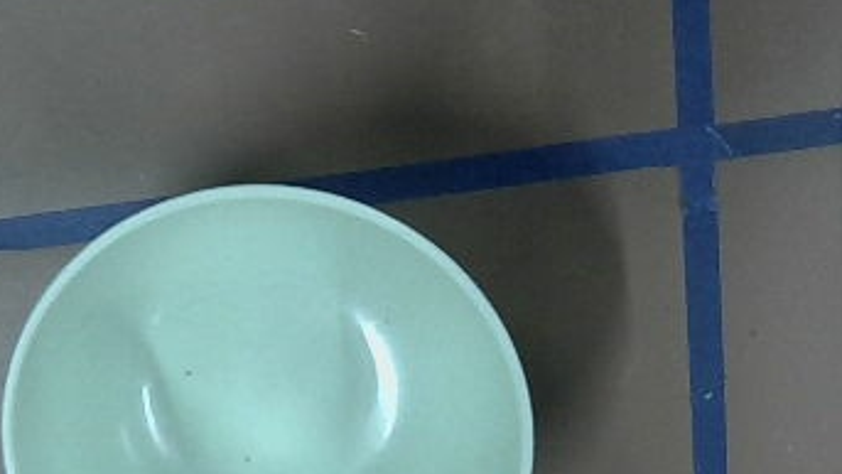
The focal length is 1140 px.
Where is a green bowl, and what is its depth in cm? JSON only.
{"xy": [268, 411], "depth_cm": 33.9}
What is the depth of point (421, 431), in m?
0.326
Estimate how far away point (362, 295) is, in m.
0.320
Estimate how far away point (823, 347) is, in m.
0.331
